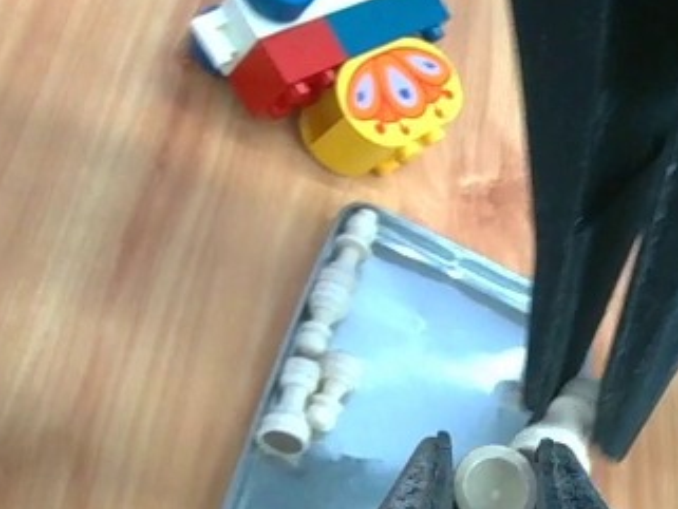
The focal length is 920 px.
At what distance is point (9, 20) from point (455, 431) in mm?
224

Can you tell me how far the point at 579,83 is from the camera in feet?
0.484

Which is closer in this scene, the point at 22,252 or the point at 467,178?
the point at 22,252

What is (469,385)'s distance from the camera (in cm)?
35.8

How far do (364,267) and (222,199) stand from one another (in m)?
0.059

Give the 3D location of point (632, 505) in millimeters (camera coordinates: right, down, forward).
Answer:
(120, 103, 355)

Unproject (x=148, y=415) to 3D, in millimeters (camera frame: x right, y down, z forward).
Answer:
(-61, 53, 309)

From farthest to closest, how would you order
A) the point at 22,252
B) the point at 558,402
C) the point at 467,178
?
the point at 467,178 > the point at 22,252 > the point at 558,402

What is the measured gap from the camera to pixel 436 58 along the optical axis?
1.285 feet

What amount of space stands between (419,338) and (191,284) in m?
0.089

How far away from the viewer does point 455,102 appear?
1.277 feet

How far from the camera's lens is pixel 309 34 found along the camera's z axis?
363mm

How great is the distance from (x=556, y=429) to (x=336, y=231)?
196 mm

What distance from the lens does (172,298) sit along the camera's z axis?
1.097 feet

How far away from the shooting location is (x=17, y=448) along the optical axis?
0.290 meters

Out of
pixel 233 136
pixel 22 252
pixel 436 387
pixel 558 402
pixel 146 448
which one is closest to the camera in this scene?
pixel 558 402

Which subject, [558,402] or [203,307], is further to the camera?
[203,307]

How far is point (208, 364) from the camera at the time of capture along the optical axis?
0.326 meters

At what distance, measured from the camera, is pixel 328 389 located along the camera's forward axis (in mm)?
322

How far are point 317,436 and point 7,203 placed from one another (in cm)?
12.9

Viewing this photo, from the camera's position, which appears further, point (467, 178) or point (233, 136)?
point (467, 178)

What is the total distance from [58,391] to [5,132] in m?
0.099

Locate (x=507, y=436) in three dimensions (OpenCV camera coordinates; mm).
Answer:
(67, 72, 353)
